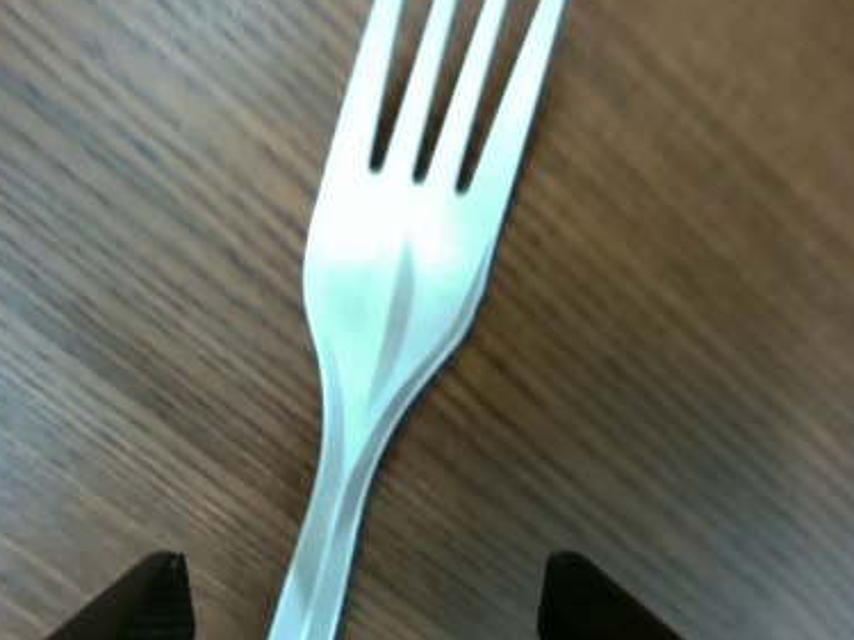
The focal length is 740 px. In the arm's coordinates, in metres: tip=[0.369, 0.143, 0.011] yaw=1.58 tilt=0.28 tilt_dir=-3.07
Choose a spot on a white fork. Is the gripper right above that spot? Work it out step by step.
White fork: at (404, 233)
Going straight down, the gripper lands at: (368, 520)
Offset right in the picture ~ 0.005 m
Offset up in the picture ~ 0.045 m
Picture right, in the arm's axes = (cos(yaw), sin(yaw)) = (cos(1.58), sin(1.58)) = (-0.009, 1.000)
Picture up, in the arm's axes = (-sin(yaw), cos(yaw)) = (-1.000, -0.009)
Move = offset right * picture right + offset up * picture up = 0.005 * (-0.009, 1.000) + 0.045 * (-1.000, -0.009) = (-0.045, 0.005) m
Goal = tip + move = (0.369, 0.143) + (-0.045, 0.005) = (0.324, 0.148) m
Distance to move = sqrt((-0.045)**2 + 0.005**2) = 0.045 m
Lined up (within 0.02 m)? 0.045 >= 0.02, so no
